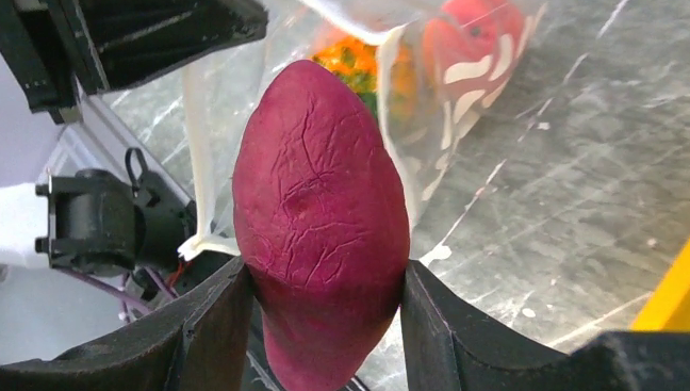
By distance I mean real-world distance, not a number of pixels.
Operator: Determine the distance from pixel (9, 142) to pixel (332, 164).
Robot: roughly 68.5 centimetres
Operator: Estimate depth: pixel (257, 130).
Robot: About 12.5 centimetres.
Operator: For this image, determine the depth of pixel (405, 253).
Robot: It's 13.5 centimetres away.
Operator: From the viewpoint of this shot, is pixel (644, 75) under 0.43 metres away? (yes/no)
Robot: yes
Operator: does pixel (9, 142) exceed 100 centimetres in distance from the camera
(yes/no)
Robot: no
